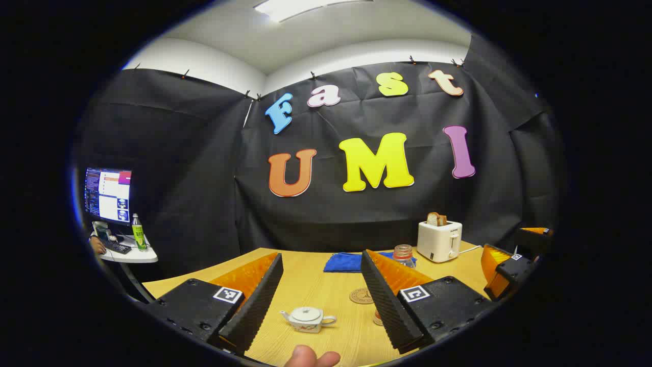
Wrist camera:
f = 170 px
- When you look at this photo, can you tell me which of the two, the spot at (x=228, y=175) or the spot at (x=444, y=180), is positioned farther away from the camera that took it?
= spot at (x=228, y=175)
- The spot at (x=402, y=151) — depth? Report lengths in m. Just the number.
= 0.696
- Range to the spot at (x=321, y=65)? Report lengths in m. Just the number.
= 1.169
